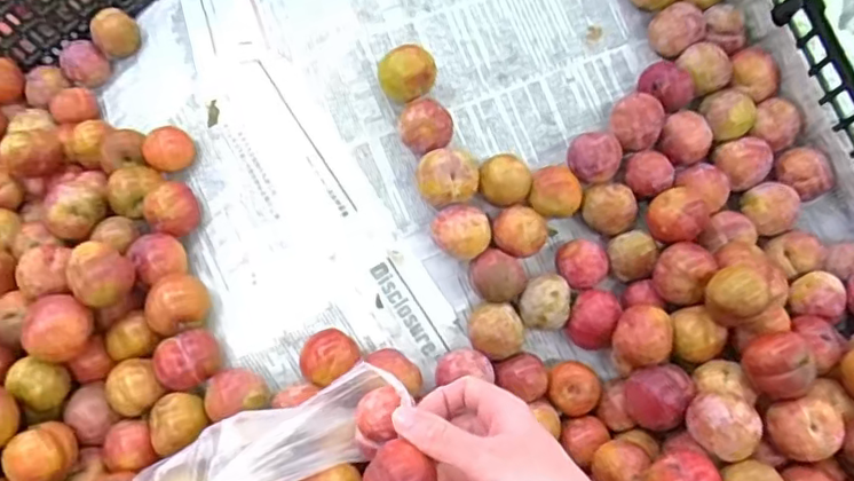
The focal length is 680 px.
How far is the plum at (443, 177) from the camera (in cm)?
53.1
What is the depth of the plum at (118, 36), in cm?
66.0
